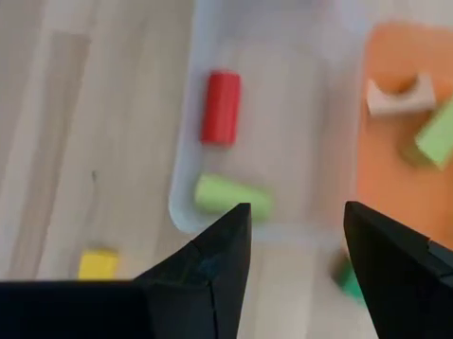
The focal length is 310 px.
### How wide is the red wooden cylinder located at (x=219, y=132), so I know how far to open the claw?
0.029 m

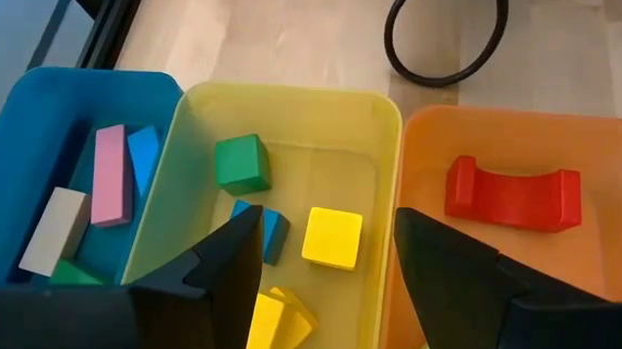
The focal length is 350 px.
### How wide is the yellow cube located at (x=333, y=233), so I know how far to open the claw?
0.029 m

